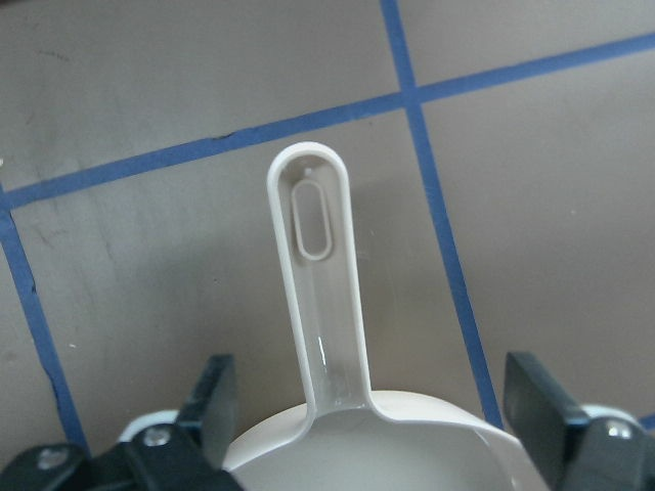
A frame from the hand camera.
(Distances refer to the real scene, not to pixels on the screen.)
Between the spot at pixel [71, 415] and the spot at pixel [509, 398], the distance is 24.5 cm.
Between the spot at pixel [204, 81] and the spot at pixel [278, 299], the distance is 13.1 cm.
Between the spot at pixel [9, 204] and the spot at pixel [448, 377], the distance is 27.0 cm.
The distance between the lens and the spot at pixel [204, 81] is 27.1 cm.
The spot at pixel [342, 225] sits 28.1 cm from the camera.
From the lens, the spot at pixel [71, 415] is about 27.0 cm away.
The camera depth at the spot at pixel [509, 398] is 13.9 cm.
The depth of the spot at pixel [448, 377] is 28.9 cm.
